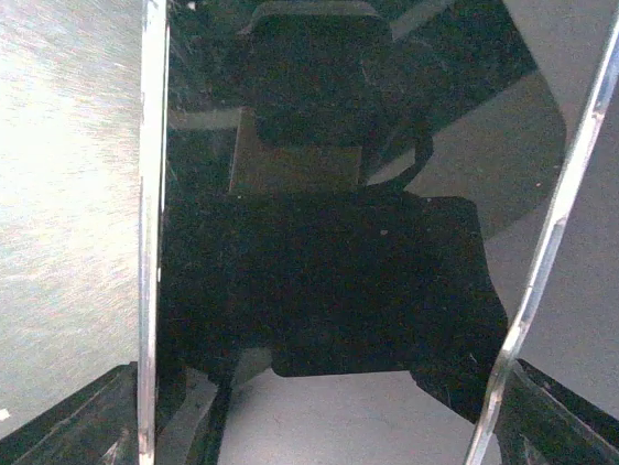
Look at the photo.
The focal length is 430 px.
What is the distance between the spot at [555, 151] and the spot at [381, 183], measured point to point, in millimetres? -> My estimate is 39 millimetres.
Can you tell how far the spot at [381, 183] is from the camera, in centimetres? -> I'd say 9.4 centimetres.
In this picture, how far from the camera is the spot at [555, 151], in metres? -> 0.094 metres.
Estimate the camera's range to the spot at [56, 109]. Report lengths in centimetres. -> About 8.6 centimetres from the camera.
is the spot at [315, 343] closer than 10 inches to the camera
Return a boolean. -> True
